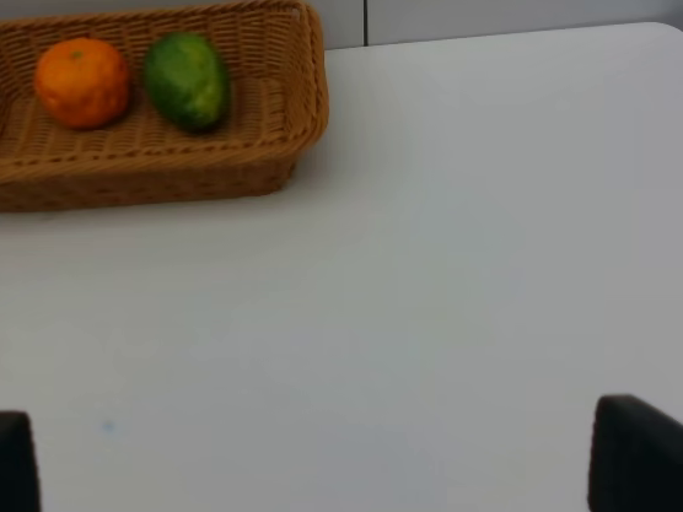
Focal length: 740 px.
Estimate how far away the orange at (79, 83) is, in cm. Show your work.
Real size ≈ 7.2 cm
Edge pixels: (35, 83), (129, 83)
Size in the image = 129 − 35 = 94 px
Distance = focal length × real size / size in the image = 740 × 7.2 / 94 = 56.7 cm
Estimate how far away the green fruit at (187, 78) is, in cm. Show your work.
Real size ≈ 7.6 cm
Edge pixels: (187, 33), (187, 130)
Size in the image = 130 − 33 = 97 px
Distance = focal length × real size / size in the image = 740 × 7.6 / 97 = 58.0 cm
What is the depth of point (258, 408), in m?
0.413
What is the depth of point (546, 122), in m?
0.570
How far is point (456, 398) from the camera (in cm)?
40.8
